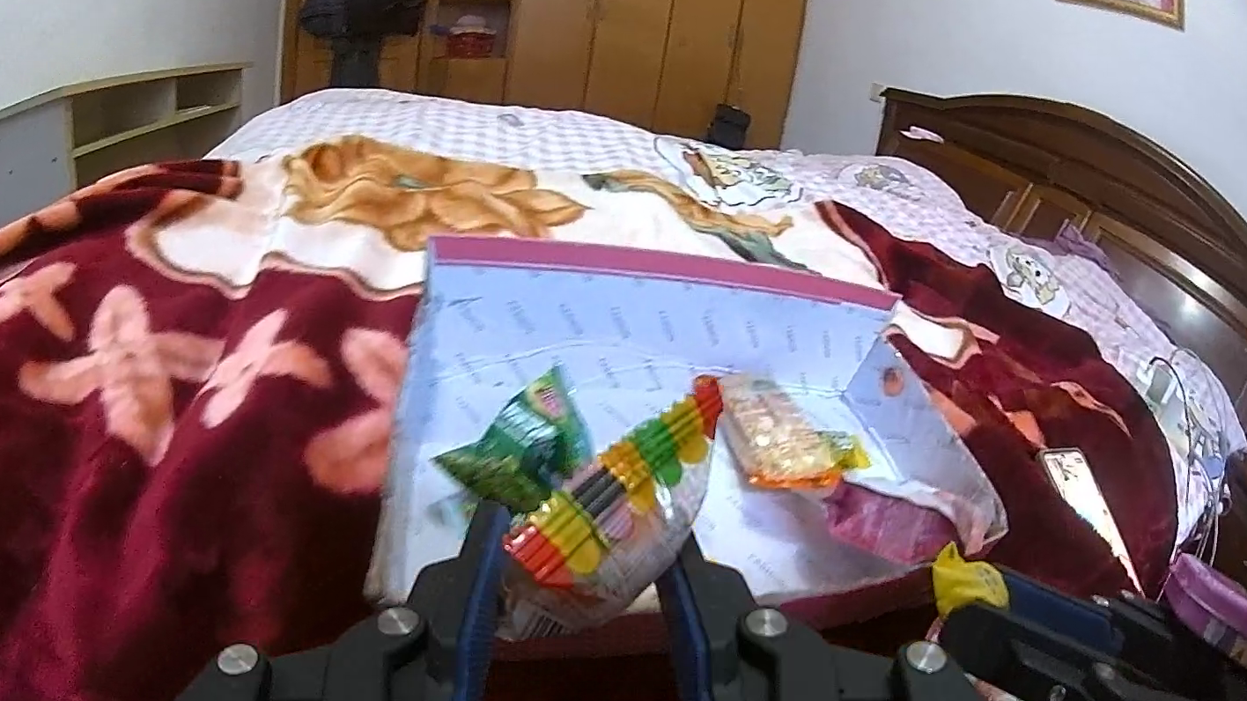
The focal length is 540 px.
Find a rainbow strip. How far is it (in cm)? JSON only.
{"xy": [564, 540], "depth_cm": 8.6}
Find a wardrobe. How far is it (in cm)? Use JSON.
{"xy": [653, 3], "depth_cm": 230.3}
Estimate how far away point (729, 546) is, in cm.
23.4
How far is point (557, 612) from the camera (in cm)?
9.1
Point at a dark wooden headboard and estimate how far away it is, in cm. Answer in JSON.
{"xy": [995, 138], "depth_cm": 130.0}
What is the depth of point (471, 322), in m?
0.28
